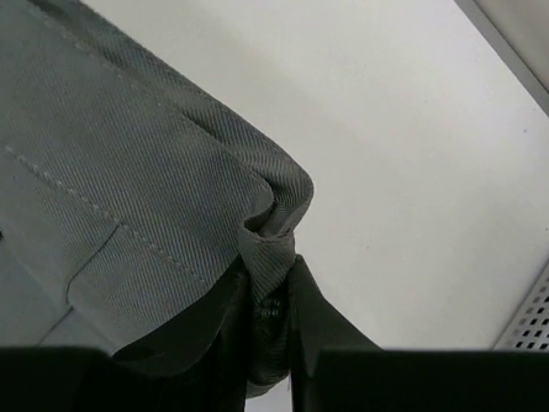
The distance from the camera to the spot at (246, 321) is five inches.
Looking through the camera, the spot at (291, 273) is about five inches away.
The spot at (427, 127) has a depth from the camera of fourteen inches.
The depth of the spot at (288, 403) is thirteen inches.
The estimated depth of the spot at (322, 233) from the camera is thirteen inches.
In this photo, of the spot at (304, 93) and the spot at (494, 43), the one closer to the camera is the spot at (304, 93).
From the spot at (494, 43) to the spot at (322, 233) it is nine inches.
